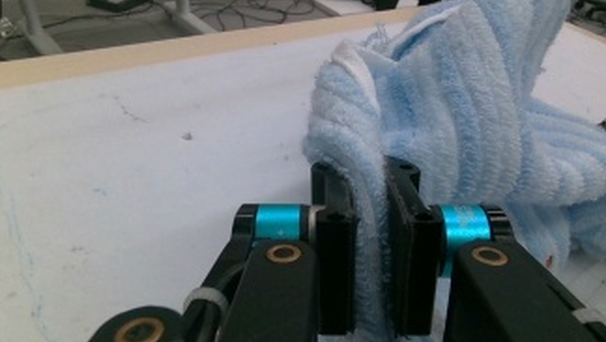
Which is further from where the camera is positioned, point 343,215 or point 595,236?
point 595,236

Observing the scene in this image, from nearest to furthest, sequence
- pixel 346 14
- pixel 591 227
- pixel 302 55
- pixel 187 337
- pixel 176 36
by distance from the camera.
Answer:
pixel 187 337
pixel 591 227
pixel 302 55
pixel 176 36
pixel 346 14

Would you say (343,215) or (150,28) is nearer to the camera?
(343,215)

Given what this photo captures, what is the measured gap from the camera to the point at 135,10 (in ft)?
6.505

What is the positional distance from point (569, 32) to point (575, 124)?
0.421m

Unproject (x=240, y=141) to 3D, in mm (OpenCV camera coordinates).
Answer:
(-37, -18, 244)

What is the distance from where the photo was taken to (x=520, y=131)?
0.491 ft

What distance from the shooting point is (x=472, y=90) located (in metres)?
0.137

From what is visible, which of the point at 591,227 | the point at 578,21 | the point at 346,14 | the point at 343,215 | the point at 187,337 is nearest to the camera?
the point at 187,337

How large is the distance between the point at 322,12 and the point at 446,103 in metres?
2.290

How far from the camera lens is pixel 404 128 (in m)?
0.149

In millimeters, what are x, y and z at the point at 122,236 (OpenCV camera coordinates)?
(-79, 29, 182)

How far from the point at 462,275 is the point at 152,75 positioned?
0.272 meters

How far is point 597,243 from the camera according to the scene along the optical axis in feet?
0.613

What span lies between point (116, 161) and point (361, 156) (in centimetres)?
16.3

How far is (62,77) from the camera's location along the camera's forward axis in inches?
10.87

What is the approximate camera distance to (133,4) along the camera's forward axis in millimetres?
1979

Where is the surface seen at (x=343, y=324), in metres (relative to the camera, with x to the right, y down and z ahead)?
(0.008, 0.032, 0.084)

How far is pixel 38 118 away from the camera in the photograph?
238 mm

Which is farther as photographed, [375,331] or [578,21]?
[578,21]

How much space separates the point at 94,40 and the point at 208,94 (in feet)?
5.581

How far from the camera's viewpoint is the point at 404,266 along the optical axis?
0.081 m
